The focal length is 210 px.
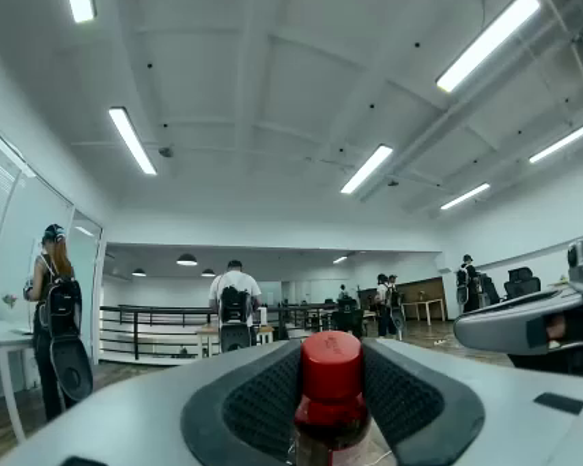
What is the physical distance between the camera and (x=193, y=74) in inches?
87.64

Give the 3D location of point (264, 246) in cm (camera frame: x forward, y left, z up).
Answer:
(395.0, 52.3, -25.8)

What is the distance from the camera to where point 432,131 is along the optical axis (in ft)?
8.750

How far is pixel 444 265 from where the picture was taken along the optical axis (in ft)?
16.265

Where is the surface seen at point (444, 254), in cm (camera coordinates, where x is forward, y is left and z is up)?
(500.5, -444.0, -61.6)

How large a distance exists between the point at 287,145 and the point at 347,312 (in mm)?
3014

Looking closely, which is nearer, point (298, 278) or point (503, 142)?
point (503, 142)

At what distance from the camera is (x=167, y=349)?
409.3 cm

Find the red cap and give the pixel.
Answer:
(331, 368)

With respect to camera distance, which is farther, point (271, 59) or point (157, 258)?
point (157, 258)

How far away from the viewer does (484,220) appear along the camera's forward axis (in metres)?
3.900

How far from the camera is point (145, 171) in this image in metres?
2.626

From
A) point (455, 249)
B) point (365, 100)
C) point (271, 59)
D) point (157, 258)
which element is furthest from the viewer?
point (157, 258)

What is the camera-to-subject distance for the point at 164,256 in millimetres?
5731

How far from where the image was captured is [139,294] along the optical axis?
213.14 inches

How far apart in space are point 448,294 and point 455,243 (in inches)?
58.89

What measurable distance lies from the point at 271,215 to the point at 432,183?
3.703m

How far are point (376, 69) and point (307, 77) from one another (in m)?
0.864
